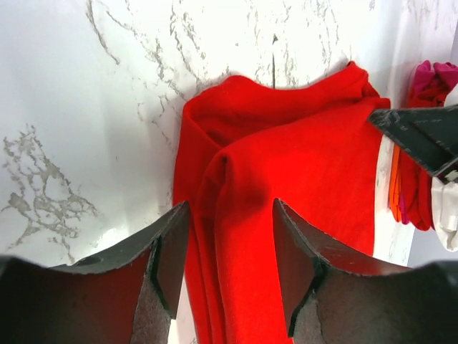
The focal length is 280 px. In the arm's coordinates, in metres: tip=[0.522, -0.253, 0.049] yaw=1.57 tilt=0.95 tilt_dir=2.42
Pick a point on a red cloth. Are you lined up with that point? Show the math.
Red cloth: pixel (258, 143)
Spot straight below the gripper: (229, 208)
Error right in the image ≈ 0.022 m
Error up in the image ≈ 0.033 m
Image right, in the arm's axes = (cos(yaw), sin(yaw)) = (cos(1.57), sin(1.57)) = (0.001, 1.000)
Image up, in the arm's axes = (-sin(yaw), cos(yaw)) = (-1.000, 0.001)
Move = error right * image right + error up * image up = 0.022 * (0.001, 1.000) + 0.033 * (-1.000, 0.001) = (-0.033, 0.022) m
Goal = tip + move = (0.522, -0.253) + (-0.033, 0.022) = (0.489, -0.231) m
Length of the move = sqrt((-0.033)^2 + 0.022^2) = 0.040 m
Lined up (within 0.02 m)? 0.040 >= 0.02, so no
